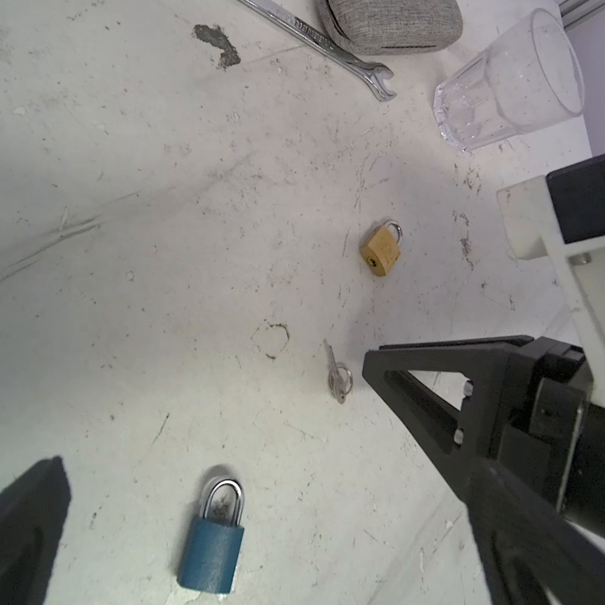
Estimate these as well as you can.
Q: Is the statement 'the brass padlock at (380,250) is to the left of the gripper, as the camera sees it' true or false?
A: False.
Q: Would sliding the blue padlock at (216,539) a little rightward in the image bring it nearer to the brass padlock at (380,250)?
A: Yes.
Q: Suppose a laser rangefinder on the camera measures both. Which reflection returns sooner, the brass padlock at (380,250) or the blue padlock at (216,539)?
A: The blue padlock.
